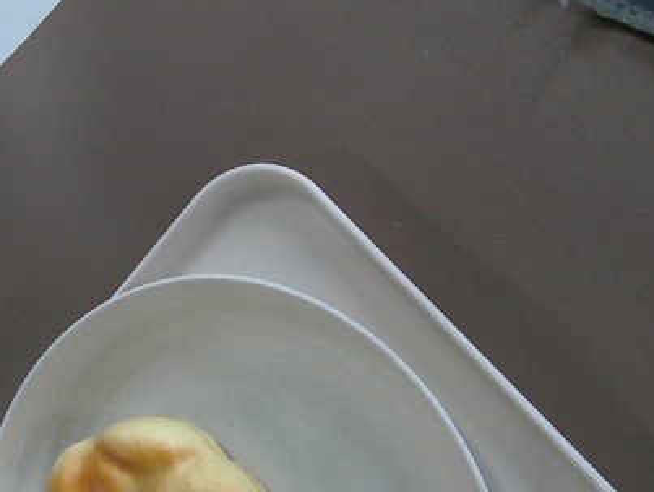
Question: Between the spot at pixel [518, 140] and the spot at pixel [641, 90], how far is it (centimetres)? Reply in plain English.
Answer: As the crow flies, the spot at pixel [641, 90] to the spot at pixel [518, 140] is 3.7 centimeters.

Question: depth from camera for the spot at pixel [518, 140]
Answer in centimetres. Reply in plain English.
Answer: Looking through the camera, the spot at pixel [518, 140] is about 24.2 centimeters away.

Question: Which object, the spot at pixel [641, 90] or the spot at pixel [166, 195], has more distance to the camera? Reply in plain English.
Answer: Measured from the camera, the farther of the spot at pixel [641, 90] and the spot at pixel [166, 195] is the spot at pixel [166, 195].

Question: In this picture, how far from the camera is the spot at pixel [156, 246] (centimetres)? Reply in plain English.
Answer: From the lens, the spot at pixel [156, 246] is about 28.3 centimeters away.

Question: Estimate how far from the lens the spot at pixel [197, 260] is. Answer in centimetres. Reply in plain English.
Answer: The camera sees the spot at pixel [197, 260] at a depth of 28.1 centimeters.

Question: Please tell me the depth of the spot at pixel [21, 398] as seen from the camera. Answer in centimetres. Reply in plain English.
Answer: The camera sees the spot at pixel [21, 398] at a depth of 27.6 centimeters.

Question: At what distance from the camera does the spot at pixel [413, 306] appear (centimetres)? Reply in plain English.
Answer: Relative to the camera, the spot at pixel [413, 306] sits at a depth of 24.6 centimeters.

